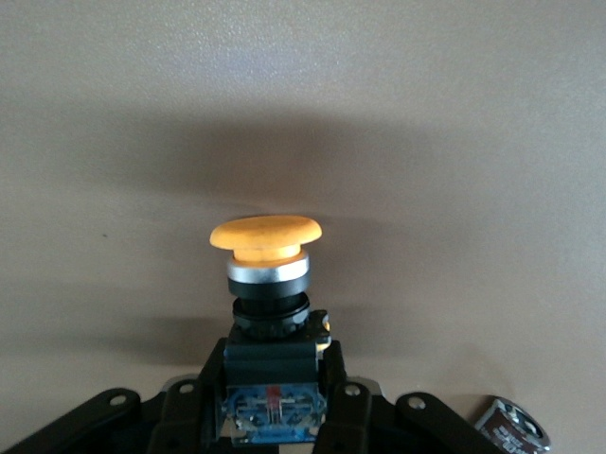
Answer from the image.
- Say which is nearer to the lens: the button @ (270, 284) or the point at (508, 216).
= button @ (270, 284)
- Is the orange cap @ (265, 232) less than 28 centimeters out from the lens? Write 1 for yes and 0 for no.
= 1
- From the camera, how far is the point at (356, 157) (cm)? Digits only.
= 14.6
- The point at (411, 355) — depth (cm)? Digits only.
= 18.4
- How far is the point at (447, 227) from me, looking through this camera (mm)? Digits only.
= 160
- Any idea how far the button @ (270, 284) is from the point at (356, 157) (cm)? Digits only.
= 6.1
